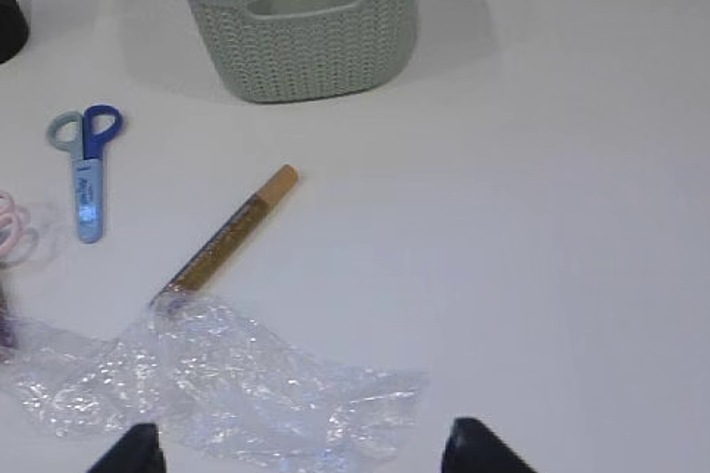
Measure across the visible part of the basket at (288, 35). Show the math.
True size ≈ 14.3 cm
Edges: (202, 34), (415, 34)
Size in the image = 415 - 202 = 213 px
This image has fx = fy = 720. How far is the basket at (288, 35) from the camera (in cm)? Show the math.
Depth = focal length · true size / size in the image = 720 · 14.3 / 213 = 48.3 cm
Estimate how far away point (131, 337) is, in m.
0.41
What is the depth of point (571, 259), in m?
0.41
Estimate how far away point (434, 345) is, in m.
0.39
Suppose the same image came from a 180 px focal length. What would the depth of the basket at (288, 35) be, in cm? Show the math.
Depth = focal length · true size / size in the image = 180 · 14.3 / 213 = 12.1 cm
